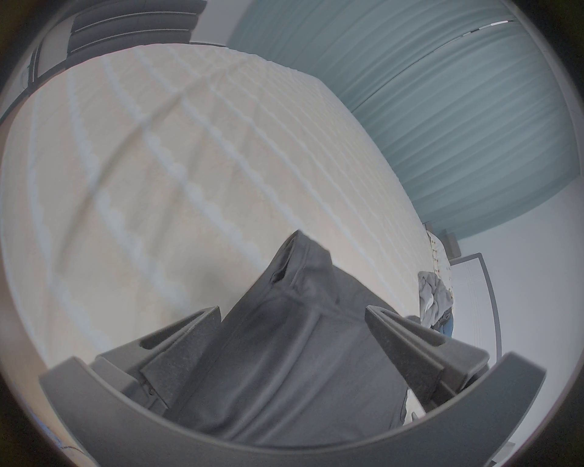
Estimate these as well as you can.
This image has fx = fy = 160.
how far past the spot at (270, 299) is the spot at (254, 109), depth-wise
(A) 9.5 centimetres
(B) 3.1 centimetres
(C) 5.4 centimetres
(A) 9.5 centimetres

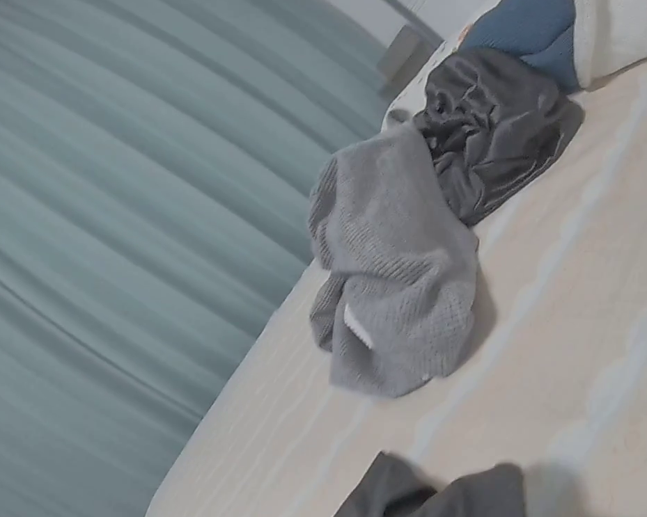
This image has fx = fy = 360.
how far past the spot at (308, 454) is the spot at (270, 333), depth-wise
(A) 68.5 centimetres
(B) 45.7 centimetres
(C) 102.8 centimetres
(A) 68.5 centimetres

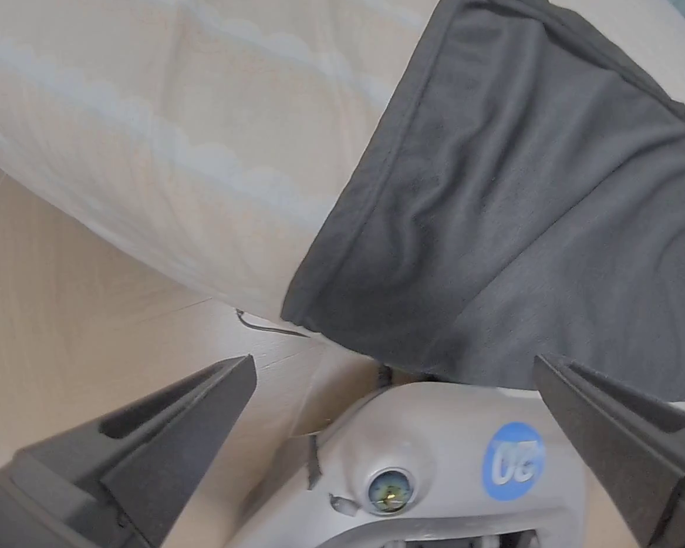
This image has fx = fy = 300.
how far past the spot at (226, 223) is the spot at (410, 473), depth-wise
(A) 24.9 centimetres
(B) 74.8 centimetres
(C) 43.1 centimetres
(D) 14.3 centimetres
(D) 14.3 centimetres

